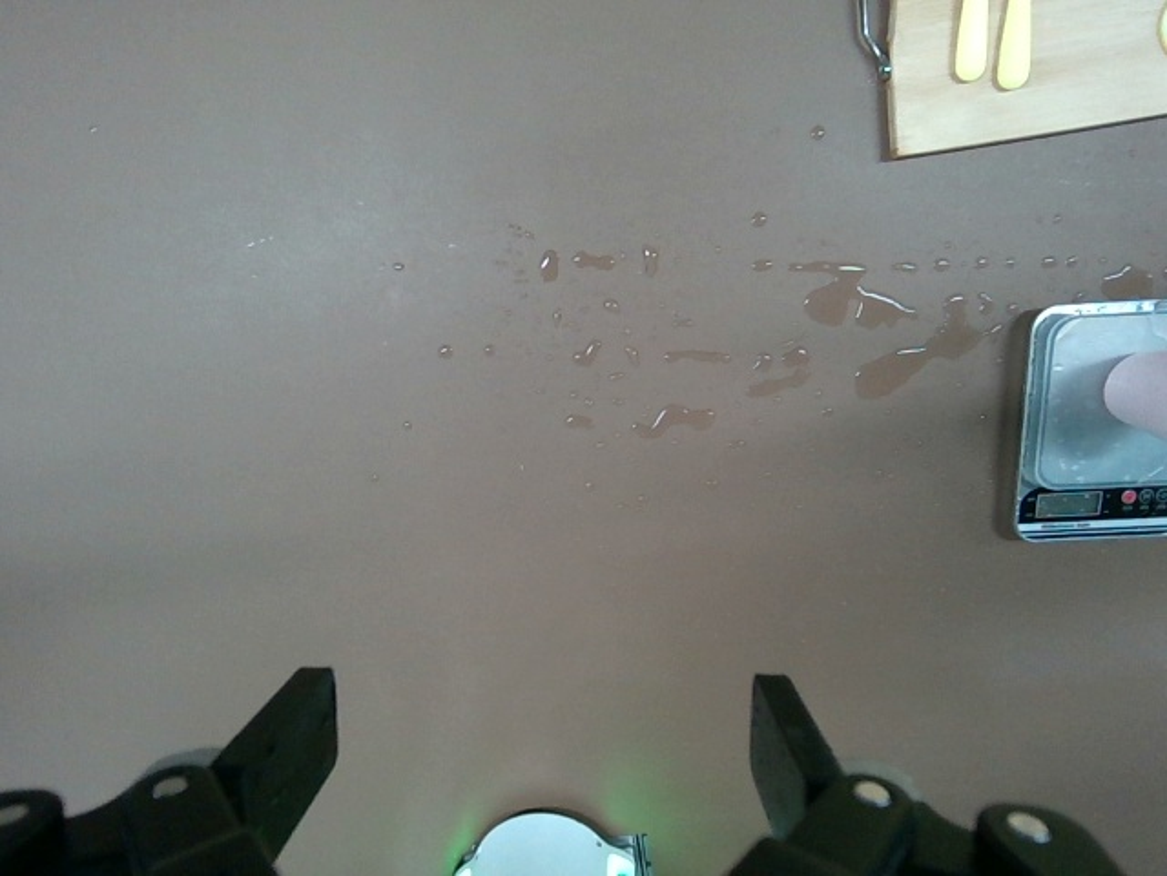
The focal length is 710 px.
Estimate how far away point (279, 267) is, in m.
0.594
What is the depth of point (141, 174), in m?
0.579
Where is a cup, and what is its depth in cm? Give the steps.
Position in the image: (1138, 389)
Endpoints: (1135, 354), (1135, 426)
Size in pixels = 426 - 354 = 72 px
True size ≈ 5.7 cm
Distance from the camera = focal length * true size / size in pixels = 710 * 5.7 / 72 = 56.2 cm
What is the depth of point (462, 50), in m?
0.549
